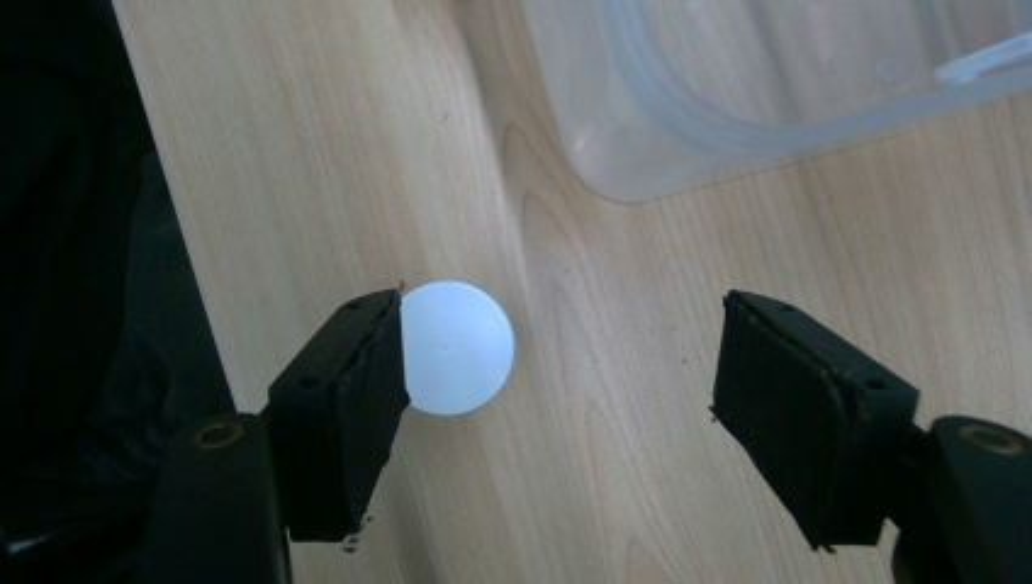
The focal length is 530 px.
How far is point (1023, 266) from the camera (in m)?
0.23
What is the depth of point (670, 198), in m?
0.22
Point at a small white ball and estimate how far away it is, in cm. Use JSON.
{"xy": [453, 349], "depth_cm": 15.5}
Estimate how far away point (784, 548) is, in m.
0.22
